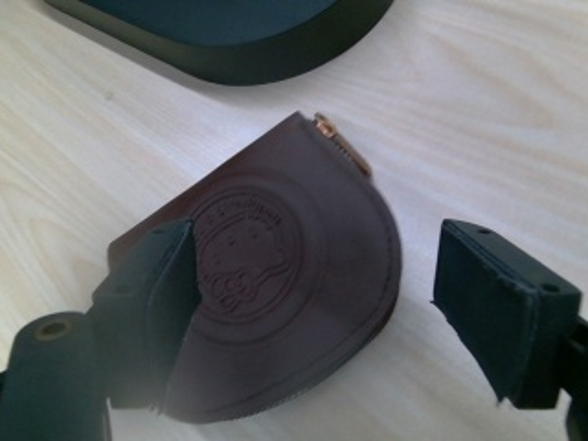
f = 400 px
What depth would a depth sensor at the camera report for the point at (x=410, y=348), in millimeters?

144

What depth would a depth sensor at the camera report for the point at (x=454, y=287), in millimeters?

93

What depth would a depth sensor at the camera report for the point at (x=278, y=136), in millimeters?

148

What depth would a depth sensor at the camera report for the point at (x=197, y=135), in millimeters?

200

